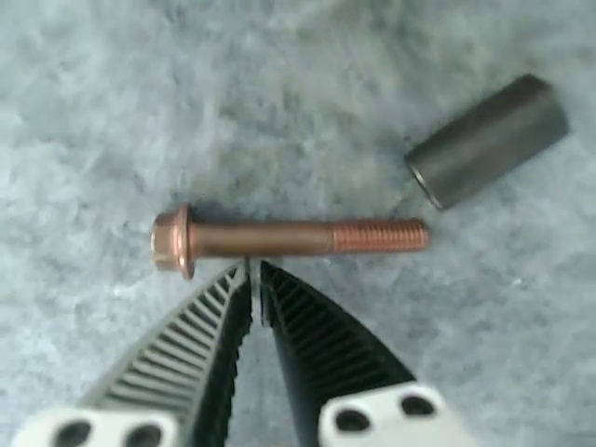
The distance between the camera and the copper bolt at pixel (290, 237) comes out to 11.5 centimeters.
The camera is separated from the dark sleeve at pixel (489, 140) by 10.0 centimeters.
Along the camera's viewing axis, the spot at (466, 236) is 12.0 centimeters out.
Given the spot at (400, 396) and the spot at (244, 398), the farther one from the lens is the spot at (244, 398).
